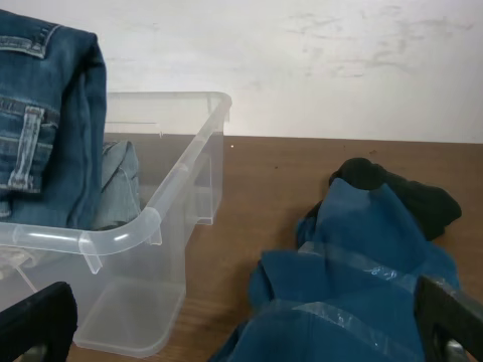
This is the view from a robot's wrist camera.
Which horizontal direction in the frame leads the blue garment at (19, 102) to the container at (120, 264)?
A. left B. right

B

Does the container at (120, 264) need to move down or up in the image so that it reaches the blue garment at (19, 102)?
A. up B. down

A

